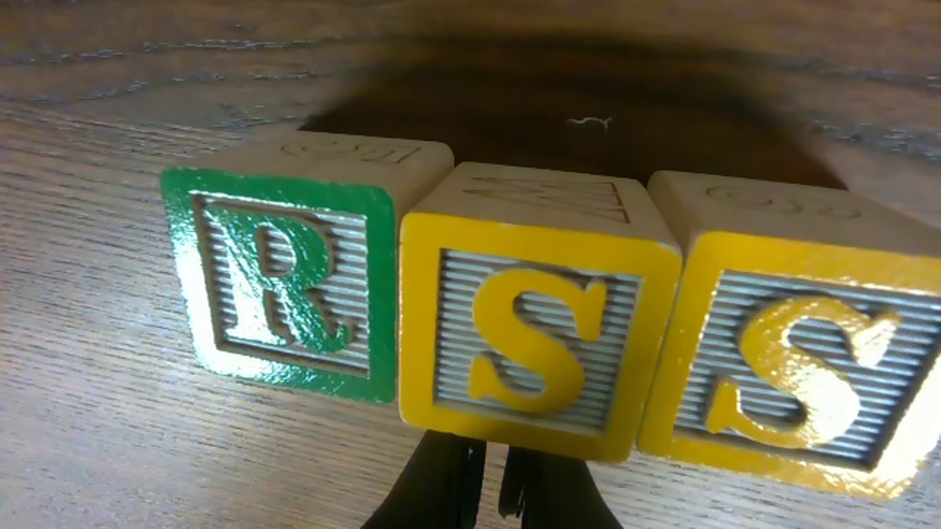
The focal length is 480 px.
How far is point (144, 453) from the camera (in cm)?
12.8
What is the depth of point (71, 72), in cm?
8.8
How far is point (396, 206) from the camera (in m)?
0.05
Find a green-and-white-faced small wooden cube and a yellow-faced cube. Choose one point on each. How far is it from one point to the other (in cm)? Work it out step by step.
Green-and-white-faced small wooden cube: at (288, 204), depth ~ 5.6 cm
Yellow-faced cube: at (796, 391), depth ~ 5.2 cm
Offset across the image ~ 6.1 cm
Depth offset = 5.6 - 5.2 = 0.4 cm
Total distance = sqrt(offset across the image**2 + depth offset**2) = sqrt(6.1**2 + 0.4**2) = 6.1 cm
